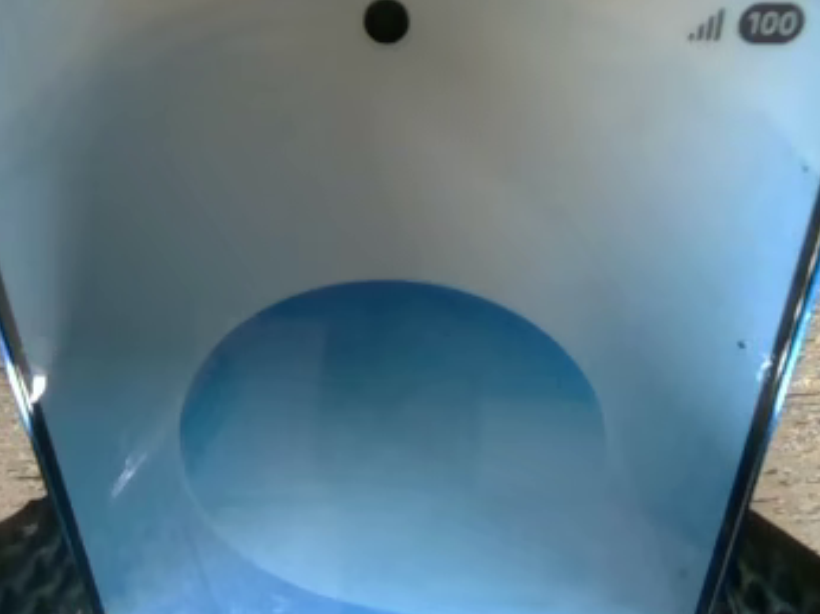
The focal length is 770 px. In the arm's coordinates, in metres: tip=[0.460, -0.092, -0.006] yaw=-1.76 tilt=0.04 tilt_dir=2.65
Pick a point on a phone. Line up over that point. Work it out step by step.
Phone: at (399, 197)
Spot straight below the gripper: (406, 544)
Gap right in the image ≈ -0.001 m
Gap up in the image ≈ 0.051 m
Image right, in the arm's axes = (cos(yaw), sin(yaw)) = (cos(-1.76), sin(-1.76)) = (-0.188, -0.982)
Image up, in the arm's axes = (-sin(yaw), cos(yaw)) = (0.982, -0.188)
Move = gap right × image right + gap up × image up = -0.001 × (-0.188, -0.982) + 0.051 × (0.982, -0.188) = (0.050, -0.009) m
Goal = tip + move = (0.460, -0.092) + (0.050, -0.009) = (0.510, -0.101) m
Distance to move = √(0.050² + (-0.009)²) = 0.051 m
Lined up already (within 0.02 m)? 0.051 ≥ 0.02, so no
